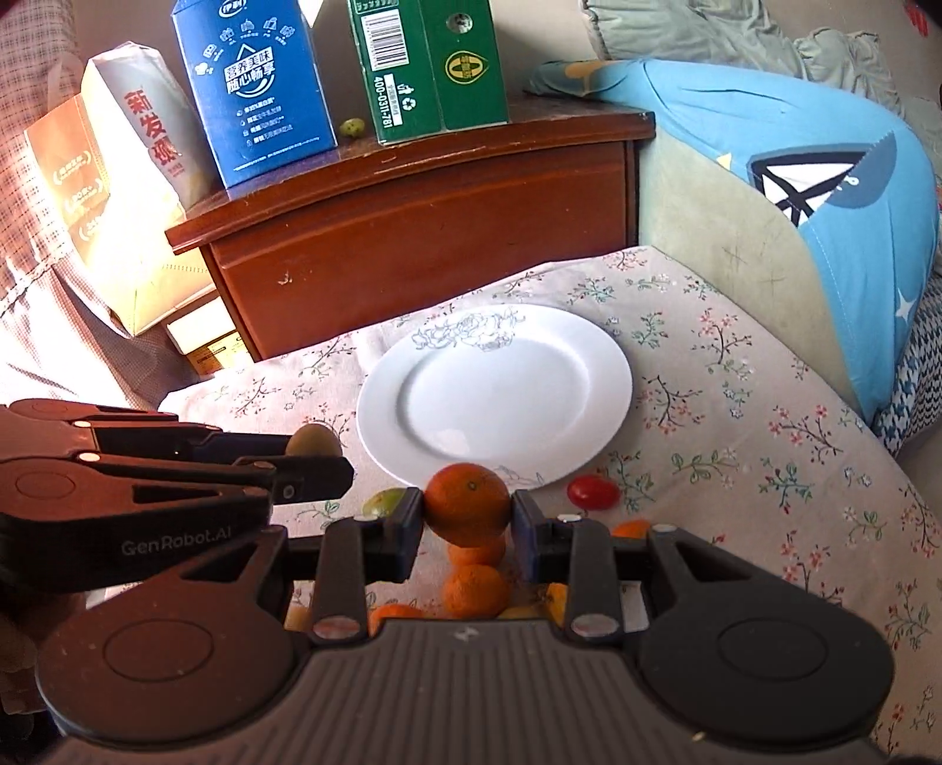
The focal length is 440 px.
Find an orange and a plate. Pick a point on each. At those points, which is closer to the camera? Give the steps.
Orange: pixel (465, 498), depth ≈ 13.5 cm
Plate: pixel (521, 391), depth ≈ 32.4 cm
Comparison: 13.5 < 32.4
Closer: orange
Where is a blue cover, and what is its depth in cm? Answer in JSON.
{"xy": [770, 139], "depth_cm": 22.8}
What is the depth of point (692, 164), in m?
0.330
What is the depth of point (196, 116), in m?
0.414
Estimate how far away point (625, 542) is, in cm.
8.9
